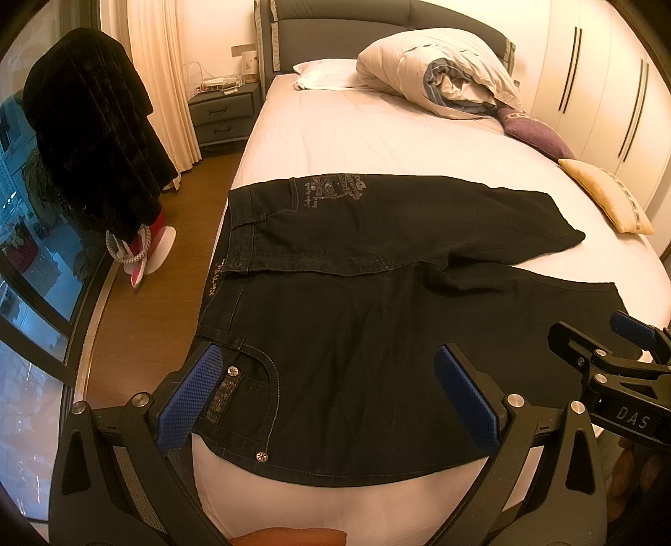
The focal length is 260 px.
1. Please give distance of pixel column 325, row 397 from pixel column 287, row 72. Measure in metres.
2.06
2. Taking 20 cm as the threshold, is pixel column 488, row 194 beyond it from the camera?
yes
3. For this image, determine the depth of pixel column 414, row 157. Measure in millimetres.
641
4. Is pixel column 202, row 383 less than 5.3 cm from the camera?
no
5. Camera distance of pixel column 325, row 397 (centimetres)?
20
